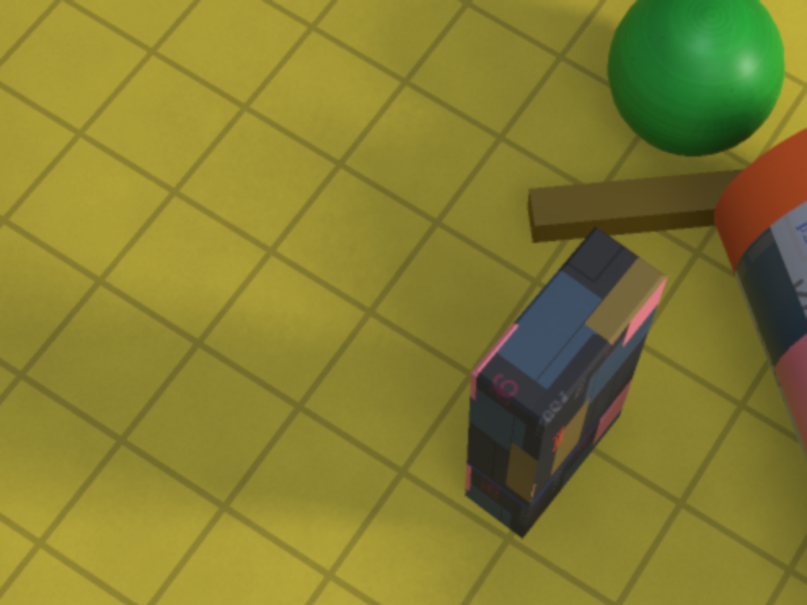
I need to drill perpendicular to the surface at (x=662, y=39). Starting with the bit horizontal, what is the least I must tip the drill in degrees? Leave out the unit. 55
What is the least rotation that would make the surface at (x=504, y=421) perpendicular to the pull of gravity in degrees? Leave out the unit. 90
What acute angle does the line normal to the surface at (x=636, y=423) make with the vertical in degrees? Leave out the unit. 0
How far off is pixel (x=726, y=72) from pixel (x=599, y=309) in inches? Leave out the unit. 4
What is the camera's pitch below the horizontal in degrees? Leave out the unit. 66
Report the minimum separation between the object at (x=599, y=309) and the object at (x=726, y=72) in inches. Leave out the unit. 2
